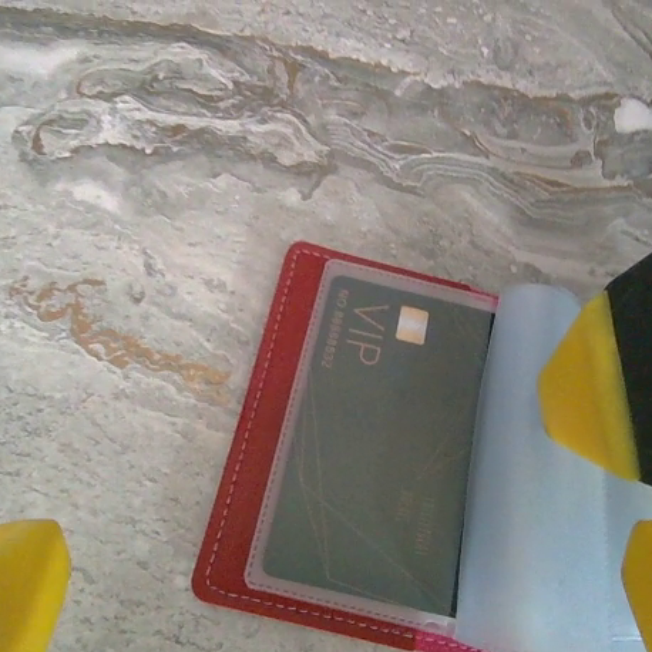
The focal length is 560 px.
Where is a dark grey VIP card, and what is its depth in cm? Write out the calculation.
Location: (366, 526)
Endpoints: (355, 596), (422, 296)
Apparent size = √((422 − 355)² + (596 − 296)²) = 307 px
Physical size ≈ 8.6 cm
Distance = focal length × physical size / apparent size = 560 × 8.6 / 307 = 15.7 cm
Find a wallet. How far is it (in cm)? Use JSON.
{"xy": [402, 506], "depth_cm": 15.0}
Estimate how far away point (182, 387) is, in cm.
16.1
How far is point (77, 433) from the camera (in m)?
0.15
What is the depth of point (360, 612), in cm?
14.3
